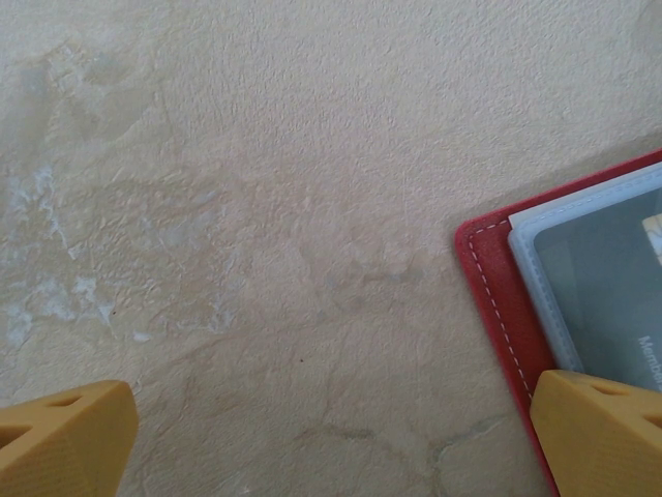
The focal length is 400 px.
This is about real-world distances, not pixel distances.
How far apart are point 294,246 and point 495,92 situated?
6.5cm

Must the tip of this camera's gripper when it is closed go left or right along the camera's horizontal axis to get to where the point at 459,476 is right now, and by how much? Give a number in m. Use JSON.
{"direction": "right", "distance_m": 0.031}

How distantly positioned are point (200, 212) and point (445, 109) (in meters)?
0.07

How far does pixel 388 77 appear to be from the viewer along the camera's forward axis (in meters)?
0.10

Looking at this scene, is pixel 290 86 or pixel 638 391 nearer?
pixel 638 391

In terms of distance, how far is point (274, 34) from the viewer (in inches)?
4.27

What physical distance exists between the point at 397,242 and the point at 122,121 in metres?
0.08

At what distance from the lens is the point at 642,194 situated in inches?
3.57

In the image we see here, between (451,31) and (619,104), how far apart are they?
4.6 cm

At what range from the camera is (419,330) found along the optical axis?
0.10 metres

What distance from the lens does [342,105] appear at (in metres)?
0.10

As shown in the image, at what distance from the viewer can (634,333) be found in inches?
3.47

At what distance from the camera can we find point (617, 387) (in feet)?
0.25

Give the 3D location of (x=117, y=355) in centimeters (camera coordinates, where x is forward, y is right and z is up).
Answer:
(10.4, -5.5, -2.9)

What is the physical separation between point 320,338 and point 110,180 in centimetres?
7.0

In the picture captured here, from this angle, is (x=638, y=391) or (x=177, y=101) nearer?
(x=638, y=391)

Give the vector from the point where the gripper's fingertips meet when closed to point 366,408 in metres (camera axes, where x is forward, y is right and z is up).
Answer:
(0.005, 0.009, -0.006)

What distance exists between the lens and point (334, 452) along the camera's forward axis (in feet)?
0.32

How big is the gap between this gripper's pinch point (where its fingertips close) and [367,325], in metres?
0.02

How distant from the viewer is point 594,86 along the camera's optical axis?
0.10 meters

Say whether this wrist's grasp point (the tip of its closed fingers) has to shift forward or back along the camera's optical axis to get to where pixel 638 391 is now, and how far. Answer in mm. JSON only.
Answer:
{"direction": "back", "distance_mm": 19}

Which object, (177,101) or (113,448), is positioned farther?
(177,101)

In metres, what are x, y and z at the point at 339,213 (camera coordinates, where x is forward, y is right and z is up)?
(0.103, 0.003, 0.008)

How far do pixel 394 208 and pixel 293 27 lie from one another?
0.185 feet

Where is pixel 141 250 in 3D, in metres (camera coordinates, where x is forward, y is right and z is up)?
(0.106, -0.049, -0.001)
